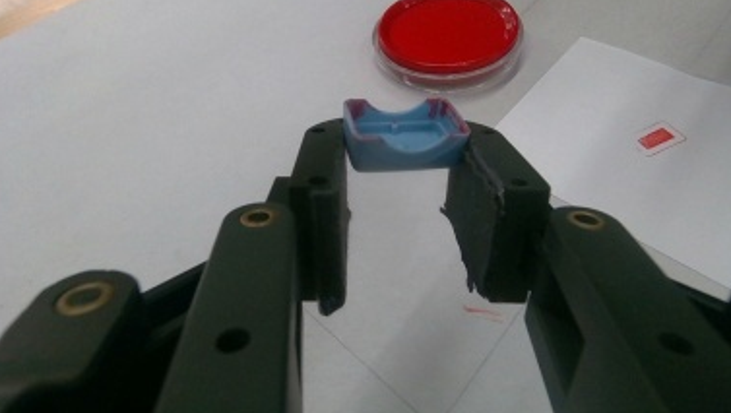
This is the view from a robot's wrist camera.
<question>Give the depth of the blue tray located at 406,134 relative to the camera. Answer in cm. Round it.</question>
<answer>8cm</answer>
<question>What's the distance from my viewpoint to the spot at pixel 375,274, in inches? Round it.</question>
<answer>6in</answer>
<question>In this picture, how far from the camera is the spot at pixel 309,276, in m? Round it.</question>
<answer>0.08m</answer>
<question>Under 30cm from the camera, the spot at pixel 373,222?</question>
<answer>yes</answer>
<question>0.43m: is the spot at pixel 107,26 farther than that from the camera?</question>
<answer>no</answer>
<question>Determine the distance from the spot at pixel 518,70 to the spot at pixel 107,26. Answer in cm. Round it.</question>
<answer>28cm</answer>
